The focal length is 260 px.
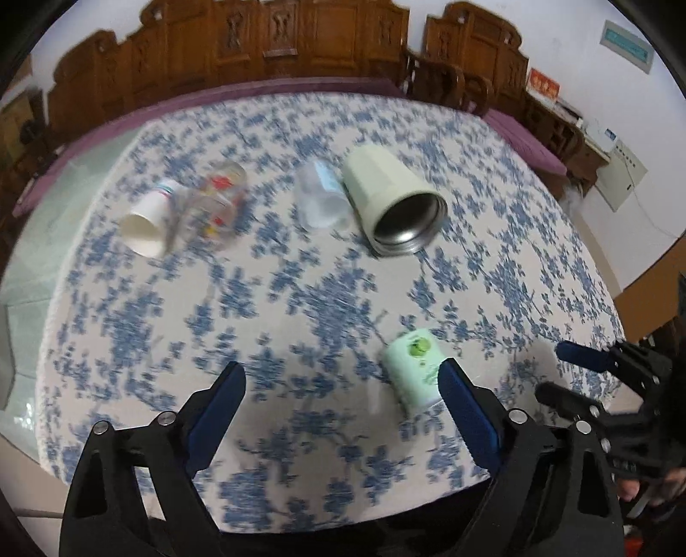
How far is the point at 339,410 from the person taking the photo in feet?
0.686

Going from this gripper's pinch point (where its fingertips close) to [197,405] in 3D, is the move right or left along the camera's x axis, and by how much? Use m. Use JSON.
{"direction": "left", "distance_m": 0.052}

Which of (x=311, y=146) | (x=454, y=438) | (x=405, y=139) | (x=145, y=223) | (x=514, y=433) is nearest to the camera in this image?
(x=514, y=433)

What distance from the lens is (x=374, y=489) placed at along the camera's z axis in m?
0.175

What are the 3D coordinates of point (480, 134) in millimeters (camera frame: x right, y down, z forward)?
(367, -418, 542)

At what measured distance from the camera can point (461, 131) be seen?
52.4 centimetres

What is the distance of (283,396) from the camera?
0.690 ft

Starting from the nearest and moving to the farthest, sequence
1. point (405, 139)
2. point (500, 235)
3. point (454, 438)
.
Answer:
point (454, 438) → point (500, 235) → point (405, 139)

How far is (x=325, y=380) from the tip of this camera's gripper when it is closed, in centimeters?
10.1

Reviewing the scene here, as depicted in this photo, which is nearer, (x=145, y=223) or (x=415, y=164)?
(x=145, y=223)

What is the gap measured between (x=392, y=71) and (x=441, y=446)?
1.419m

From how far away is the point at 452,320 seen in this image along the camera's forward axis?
0.860 feet

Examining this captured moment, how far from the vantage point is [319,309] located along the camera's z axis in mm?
254

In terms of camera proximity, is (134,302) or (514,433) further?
(134,302)

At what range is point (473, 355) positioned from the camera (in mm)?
244

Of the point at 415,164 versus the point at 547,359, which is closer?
the point at 547,359

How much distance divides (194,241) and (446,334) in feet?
0.992

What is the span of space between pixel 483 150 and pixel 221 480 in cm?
73.0

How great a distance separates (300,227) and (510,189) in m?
0.422

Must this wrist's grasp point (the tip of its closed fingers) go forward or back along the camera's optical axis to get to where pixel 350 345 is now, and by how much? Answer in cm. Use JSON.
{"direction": "forward", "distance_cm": 10.8}

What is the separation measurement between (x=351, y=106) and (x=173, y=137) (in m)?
0.410

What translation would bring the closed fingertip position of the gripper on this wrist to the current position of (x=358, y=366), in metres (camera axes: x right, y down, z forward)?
(0.014, 0.033, 0.100)

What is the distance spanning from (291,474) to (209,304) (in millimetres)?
178

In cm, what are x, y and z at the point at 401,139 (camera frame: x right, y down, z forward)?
(11.3, -29.4, 44.3)

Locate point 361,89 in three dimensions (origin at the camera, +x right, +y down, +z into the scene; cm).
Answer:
(7.8, -85.1, 87.1)

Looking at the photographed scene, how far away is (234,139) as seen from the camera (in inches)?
15.69

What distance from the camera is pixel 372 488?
0.176m
